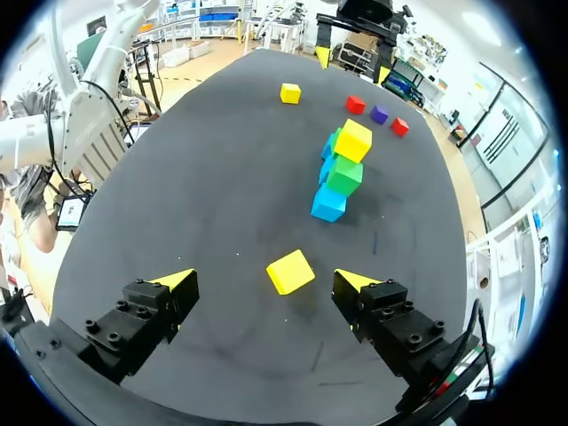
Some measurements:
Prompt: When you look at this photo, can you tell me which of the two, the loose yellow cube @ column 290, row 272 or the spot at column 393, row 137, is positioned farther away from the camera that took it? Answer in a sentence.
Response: Seen from the camera, of the loose yellow cube @ column 290, row 272 and the spot at column 393, row 137 the further one is the spot at column 393, row 137.

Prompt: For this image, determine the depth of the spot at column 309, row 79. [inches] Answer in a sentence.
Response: The camera sees the spot at column 309, row 79 at a depth of 15.8 inches.

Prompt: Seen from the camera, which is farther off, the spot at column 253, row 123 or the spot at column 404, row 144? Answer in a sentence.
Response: For the spot at column 253, row 123 versus the spot at column 404, row 144, the deeper object is the spot at column 404, row 144.

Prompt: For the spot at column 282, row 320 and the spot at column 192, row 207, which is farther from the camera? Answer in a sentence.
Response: Of the spot at column 282, row 320 and the spot at column 192, row 207, the one with the larger depth is the spot at column 192, row 207.

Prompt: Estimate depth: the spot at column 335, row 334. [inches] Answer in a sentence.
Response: In this image, the depth of the spot at column 335, row 334 is roughly 6.1 inches.

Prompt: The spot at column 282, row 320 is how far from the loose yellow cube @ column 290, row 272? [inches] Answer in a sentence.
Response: From the loose yellow cube @ column 290, row 272 to the spot at column 282, row 320 it is 2.2 inches.

